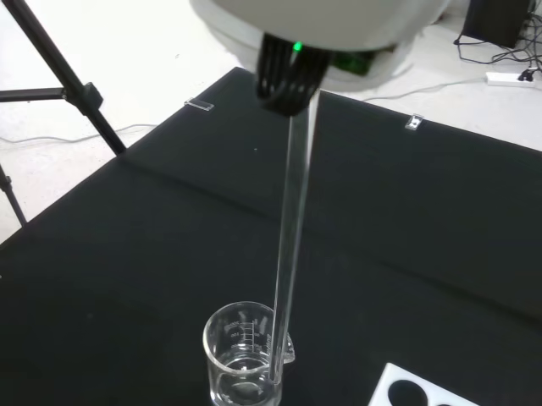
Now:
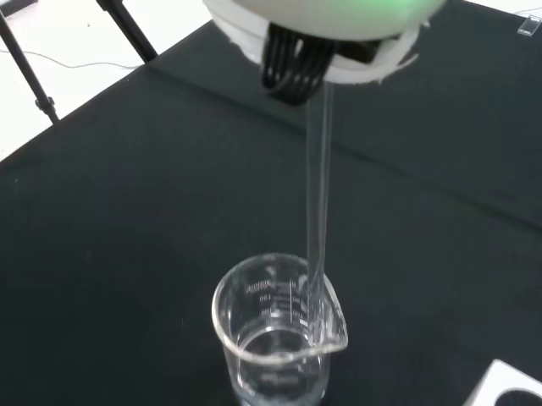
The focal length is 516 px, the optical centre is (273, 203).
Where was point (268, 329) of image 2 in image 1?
[236, 359]
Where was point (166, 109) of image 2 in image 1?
[140, 194]
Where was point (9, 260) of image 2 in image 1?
[24, 320]
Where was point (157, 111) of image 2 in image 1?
[132, 195]
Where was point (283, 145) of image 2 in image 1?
[236, 220]
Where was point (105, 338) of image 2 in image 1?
[110, 376]
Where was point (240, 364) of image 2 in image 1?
[220, 380]
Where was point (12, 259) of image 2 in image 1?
[26, 320]
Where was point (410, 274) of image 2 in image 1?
[335, 315]
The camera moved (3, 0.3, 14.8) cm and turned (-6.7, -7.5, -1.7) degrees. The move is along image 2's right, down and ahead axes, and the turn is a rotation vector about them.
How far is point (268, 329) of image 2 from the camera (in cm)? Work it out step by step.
Match in image 1: (236, 359)
Lens distortion: small
With the camera's turn undone = (236, 359) rotated by (6.7, 7.5, 1.7) degrees = (300, 295)
Parallax in y = 295 - 329 = -34 px
Pixels from centre = 295 - 203 = 92 px
Depth = (focal length * move down - pixels from centre * move ahead) / parallax = (516 * 0.3 - 92 * 14.8) / (-34) = (154.8 - 1361.6) / (-34) = -1206.8 / (-34) = 35.5 cm
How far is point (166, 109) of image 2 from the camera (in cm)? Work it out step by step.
Match in image 1: (140, 194)
Lens distortion: small
With the camera's turn undone = (140, 194) rotated by (6.7, 7.5, 1.7) degrees = (210, 131)
Parallax in x = 210 - 166 = 44 px
Pixels from centre = 210 - 273 = -63 px
Depth = (focal length * move right - pixels from centre * move ahead) / parallax = (516 * 3 - (-63) * 14.8) / 44 = (1548 - (-932.4)) / 44 = 2480.4 / 44 = 56.4 cm
